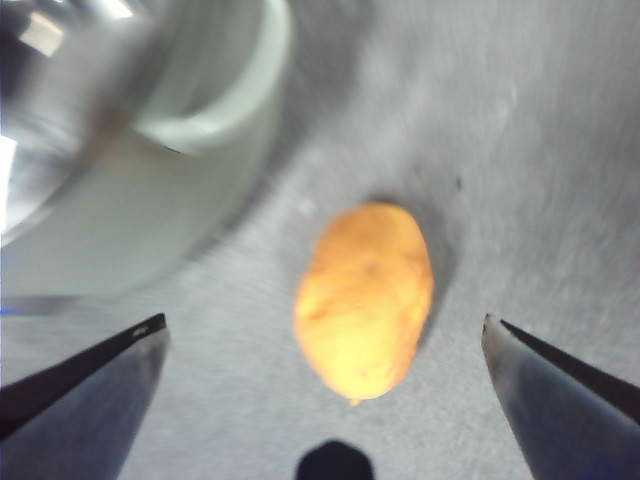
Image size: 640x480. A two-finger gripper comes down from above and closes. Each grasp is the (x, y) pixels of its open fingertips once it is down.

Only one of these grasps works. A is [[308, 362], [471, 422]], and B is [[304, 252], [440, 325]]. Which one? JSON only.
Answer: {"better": "B", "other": "slips"}

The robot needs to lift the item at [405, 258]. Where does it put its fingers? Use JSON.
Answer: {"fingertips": [[291, 271], [447, 323]]}

